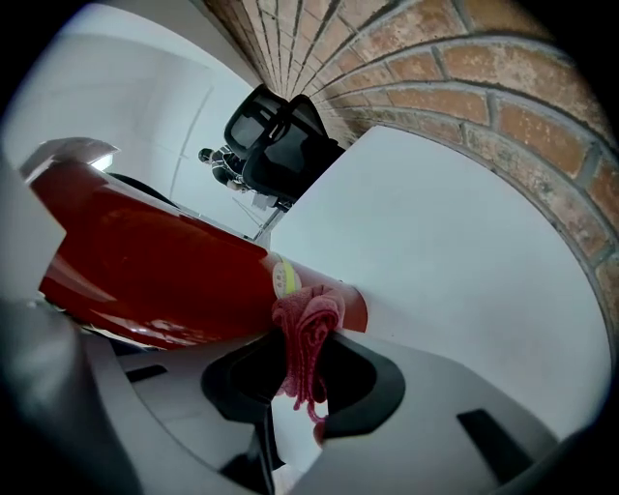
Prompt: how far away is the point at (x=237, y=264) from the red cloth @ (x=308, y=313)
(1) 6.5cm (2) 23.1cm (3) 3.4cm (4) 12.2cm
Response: (1)

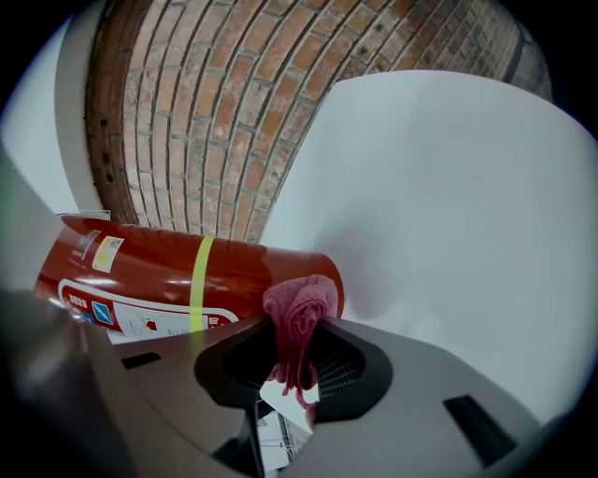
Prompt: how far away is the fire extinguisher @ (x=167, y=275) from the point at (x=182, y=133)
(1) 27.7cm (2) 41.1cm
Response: (2)

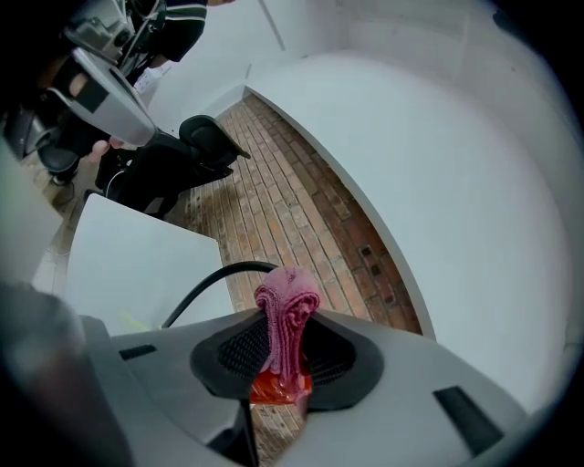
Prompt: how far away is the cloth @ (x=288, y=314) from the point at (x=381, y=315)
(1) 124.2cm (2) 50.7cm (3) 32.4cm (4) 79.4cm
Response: (2)

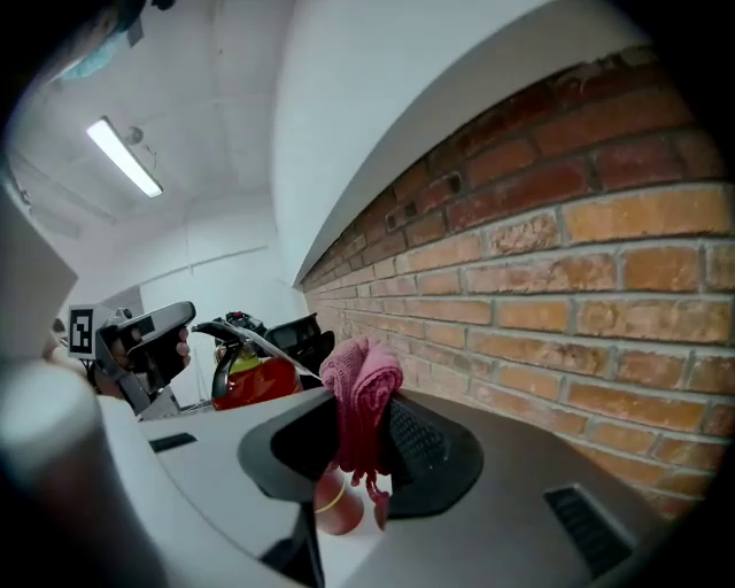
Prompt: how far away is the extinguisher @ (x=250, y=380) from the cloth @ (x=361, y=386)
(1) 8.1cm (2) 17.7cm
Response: (2)

